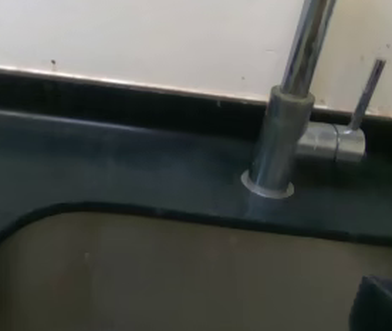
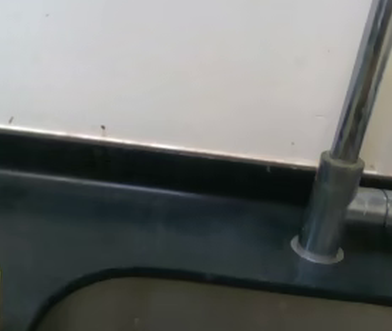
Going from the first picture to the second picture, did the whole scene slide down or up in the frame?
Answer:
down
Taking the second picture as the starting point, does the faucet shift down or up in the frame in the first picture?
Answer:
up
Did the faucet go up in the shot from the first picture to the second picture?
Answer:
no
